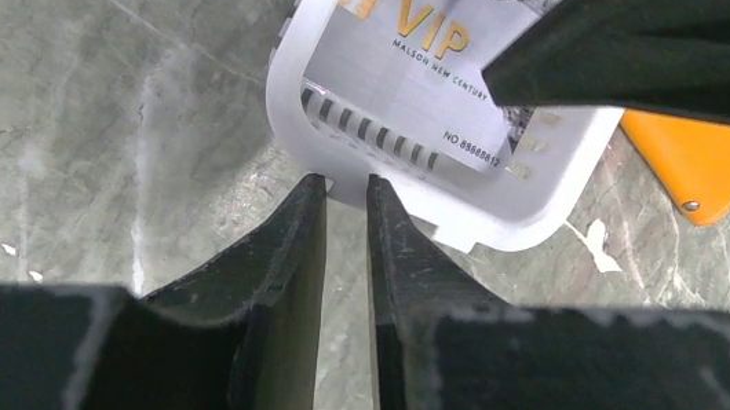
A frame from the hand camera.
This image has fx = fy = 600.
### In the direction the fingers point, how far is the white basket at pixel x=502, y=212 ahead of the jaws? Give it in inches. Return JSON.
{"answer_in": 0.4}

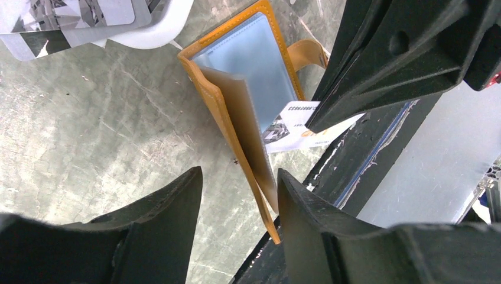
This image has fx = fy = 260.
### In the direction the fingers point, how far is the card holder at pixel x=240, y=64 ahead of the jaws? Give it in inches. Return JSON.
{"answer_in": 2.9}

